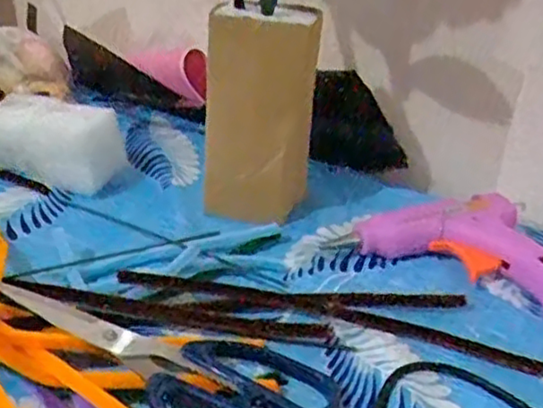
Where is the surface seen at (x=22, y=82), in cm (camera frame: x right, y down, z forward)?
(-21.8, -10.7, 59.1)

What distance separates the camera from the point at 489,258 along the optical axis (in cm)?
40.0

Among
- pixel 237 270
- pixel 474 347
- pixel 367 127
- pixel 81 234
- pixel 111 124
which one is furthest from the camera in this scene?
pixel 367 127

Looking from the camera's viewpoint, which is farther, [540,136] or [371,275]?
[540,136]

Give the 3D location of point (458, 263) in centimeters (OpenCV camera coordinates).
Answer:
(10.8, 3.4, 40.5)

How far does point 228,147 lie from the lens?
1.453 feet

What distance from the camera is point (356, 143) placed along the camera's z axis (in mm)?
533

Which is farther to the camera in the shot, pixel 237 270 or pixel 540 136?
pixel 540 136

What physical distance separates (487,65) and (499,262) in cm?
15.3

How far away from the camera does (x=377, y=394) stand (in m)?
0.315

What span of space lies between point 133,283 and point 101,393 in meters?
0.077

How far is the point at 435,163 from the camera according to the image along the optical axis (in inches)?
21.48

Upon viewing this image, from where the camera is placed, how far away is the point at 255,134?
0.433m

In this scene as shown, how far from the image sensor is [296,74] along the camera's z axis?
422mm

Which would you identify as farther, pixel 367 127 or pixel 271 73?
pixel 367 127

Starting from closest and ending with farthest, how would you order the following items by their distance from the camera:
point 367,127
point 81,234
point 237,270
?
point 237,270 < point 81,234 < point 367,127

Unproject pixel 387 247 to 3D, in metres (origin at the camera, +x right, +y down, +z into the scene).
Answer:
(0.070, 0.026, 0.419)

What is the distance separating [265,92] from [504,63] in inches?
6.78

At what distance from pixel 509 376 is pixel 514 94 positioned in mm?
226

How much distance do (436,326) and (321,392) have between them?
3.09 inches

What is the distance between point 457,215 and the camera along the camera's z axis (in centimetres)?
42.1

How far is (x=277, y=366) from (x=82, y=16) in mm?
523

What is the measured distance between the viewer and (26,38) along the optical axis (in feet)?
1.975
